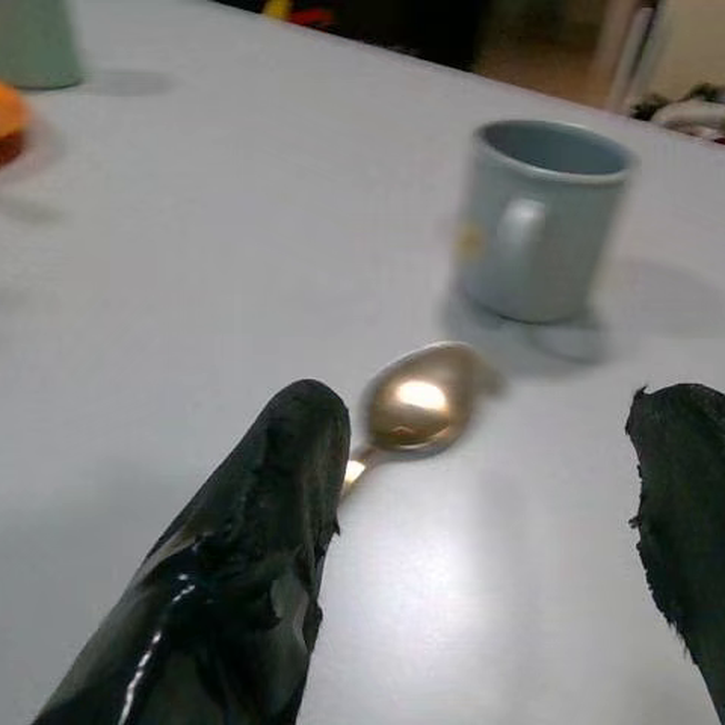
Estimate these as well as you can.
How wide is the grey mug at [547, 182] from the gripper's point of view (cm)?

approximately 7 centimetres

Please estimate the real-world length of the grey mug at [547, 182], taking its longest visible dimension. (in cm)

approximately 10 centimetres

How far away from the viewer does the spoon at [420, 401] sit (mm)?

approximately 242 millimetres

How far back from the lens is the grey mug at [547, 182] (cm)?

approximately 26 centimetres

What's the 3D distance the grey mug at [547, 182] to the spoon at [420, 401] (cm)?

approximately 11 centimetres

